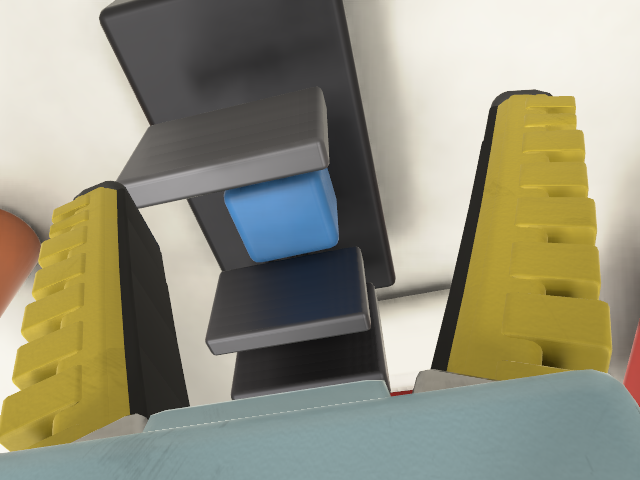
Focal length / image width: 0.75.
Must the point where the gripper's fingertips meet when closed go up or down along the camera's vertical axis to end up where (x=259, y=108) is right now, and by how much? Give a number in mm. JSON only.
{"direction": "up", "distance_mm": 42}

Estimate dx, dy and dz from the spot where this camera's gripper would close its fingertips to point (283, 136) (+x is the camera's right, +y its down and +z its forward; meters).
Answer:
(-0.011, -0.024, 0.047)

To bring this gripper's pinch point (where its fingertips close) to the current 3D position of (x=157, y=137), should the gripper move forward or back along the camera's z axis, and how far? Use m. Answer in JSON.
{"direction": "forward", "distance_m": 0.077}

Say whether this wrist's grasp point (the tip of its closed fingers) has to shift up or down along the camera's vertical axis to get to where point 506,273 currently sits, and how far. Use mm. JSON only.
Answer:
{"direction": "down", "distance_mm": 21}

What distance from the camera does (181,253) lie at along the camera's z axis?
1.304 ft

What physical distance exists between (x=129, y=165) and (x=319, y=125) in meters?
0.080

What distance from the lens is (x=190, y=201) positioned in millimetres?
303

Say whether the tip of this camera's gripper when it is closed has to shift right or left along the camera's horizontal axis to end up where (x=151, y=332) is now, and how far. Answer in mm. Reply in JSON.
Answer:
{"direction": "left", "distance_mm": 31}

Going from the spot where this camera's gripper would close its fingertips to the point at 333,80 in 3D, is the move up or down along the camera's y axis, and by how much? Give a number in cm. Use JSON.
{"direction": "up", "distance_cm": 6.8}

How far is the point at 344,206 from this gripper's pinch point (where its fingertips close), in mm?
167

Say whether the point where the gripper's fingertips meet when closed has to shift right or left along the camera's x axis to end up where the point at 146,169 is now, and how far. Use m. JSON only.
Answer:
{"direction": "left", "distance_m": 0.066}

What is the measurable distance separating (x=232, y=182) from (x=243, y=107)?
4.9cm

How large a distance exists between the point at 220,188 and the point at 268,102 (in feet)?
0.170

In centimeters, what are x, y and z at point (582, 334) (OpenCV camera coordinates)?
(3.4, 1.2, 6.3)

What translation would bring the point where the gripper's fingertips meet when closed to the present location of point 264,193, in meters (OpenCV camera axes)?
(-0.025, -0.007, 0.103)

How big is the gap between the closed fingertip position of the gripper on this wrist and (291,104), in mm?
82

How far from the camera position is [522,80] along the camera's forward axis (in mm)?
311

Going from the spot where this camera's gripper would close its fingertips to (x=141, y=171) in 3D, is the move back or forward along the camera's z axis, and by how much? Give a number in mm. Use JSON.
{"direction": "forward", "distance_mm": 53}

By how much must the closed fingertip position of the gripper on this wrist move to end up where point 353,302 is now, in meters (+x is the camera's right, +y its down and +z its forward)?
(0.020, 0.048, 0.105)

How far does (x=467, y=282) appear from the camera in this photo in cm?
7.8
